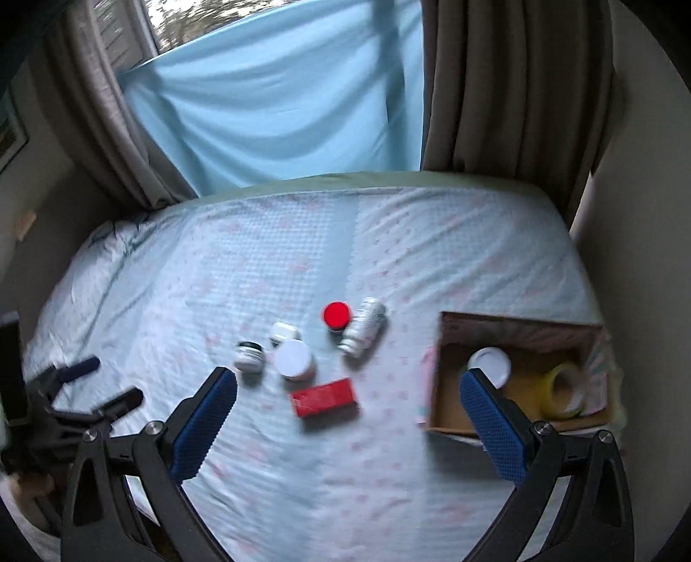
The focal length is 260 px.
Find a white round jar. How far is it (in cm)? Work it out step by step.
Location: (295, 359)
Opposite edges: (284, 341), (302, 381)
Apparent span = sqrt((302 - 284)^2 + (381 - 341)^2) = 44 px
Physical span ≈ 7.7 cm
Distance from the camera = focal length * physical span / apparent span = 260 * 7.7 / 44 = 45.5 cm
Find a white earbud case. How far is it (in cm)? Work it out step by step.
Location: (285, 332)
Opposite edges: (269, 337), (297, 328)
Apparent span = sqrt((297 - 269)^2 + (337 - 328)^2) = 29 px
Physical span ≈ 5.8 cm
Distance from the camera = focal length * physical span / apparent span = 260 * 5.8 / 29 = 52.0 cm
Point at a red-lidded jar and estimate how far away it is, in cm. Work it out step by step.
Location: (336, 316)
Opposite edges: (325, 324), (349, 307)
Apparent span = sqrt((349 - 325)^2 + (324 - 307)^2) = 29 px
Physical span ≈ 5.3 cm
Distance from the camera = focal length * physical span / apparent span = 260 * 5.3 / 29 = 47.5 cm
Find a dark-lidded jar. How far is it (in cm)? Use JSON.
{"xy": [249, 357], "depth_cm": 45.0}
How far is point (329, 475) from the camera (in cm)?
35.6
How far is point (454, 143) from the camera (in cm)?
64.9
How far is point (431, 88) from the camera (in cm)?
52.0
